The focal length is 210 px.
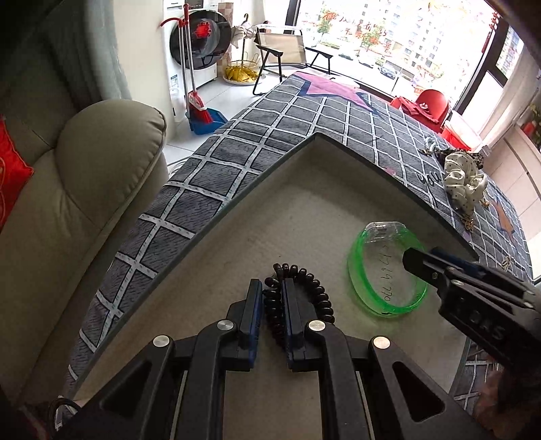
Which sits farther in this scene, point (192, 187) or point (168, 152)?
point (168, 152)

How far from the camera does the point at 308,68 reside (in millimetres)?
1211

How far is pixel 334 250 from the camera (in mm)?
149

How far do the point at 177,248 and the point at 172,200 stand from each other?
4.5 cm

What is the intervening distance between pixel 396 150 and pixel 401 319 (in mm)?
232

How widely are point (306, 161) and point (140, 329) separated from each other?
175 mm

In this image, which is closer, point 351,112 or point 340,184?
point 340,184

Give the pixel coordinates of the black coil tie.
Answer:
[322, 297]

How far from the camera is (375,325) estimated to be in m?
0.125

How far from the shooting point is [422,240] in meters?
0.158

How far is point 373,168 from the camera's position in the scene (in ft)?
0.529

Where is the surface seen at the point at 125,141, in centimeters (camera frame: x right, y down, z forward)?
(-26.2, -16.0, 27.9)

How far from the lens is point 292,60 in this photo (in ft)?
3.745

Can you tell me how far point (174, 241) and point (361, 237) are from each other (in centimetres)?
14.0

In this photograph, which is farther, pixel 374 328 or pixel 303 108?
pixel 303 108

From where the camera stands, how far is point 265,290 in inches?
4.83

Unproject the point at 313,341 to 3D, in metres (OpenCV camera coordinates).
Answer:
(0.015, 0.042, 0.071)

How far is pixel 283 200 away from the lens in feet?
0.534
